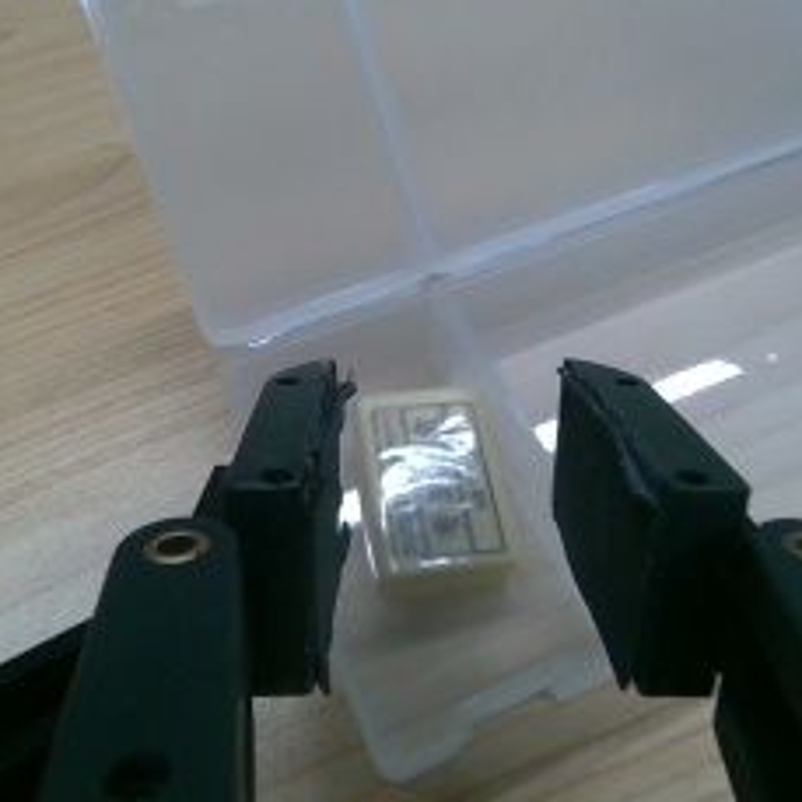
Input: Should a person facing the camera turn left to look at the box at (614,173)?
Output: yes
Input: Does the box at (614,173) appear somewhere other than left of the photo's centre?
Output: yes
